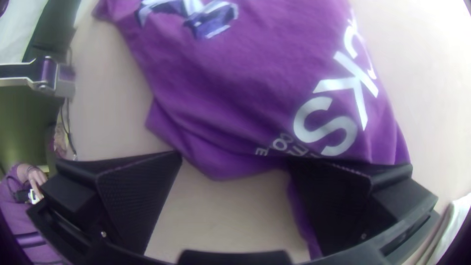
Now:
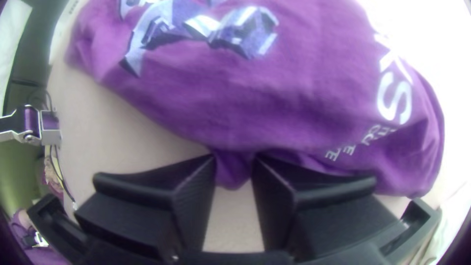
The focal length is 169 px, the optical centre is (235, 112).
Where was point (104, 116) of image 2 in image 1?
[123, 58]
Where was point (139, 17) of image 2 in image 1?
out of view
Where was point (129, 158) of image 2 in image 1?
[138, 93]
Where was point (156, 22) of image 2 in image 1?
out of view
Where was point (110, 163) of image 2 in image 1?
[118, 102]
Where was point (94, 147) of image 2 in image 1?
[106, 89]
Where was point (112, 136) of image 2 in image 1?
[126, 75]
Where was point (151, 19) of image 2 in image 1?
out of view
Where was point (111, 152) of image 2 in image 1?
[121, 91]
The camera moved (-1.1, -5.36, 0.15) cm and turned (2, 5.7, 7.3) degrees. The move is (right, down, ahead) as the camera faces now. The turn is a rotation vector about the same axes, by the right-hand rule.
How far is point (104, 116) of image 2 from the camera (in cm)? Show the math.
Match in image 1: (123, 58)
Lens distortion: too large to triangulate
Depth by eye ≈ 17.5 cm
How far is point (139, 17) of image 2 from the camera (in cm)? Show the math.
Match in image 1: out of view, so can't triangulate
Depth by eye ≈ 12.7 cm
